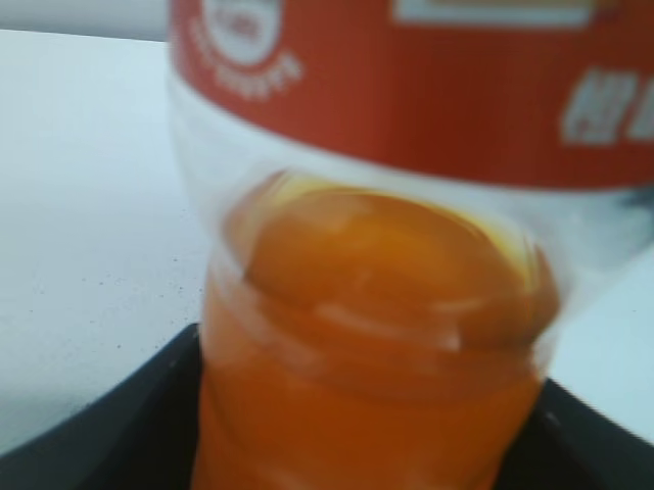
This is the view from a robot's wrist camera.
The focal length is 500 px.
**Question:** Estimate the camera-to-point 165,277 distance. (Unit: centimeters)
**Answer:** 19.3 centimetres

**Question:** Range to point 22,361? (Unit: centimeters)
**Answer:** 15.6 centimetres

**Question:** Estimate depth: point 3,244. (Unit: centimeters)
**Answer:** 20.0 centimetres

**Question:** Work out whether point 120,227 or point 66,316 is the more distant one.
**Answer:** point 120,227

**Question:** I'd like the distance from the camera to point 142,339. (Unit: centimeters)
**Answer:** 16.7 centimetres

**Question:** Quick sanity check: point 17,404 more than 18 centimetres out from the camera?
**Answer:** no

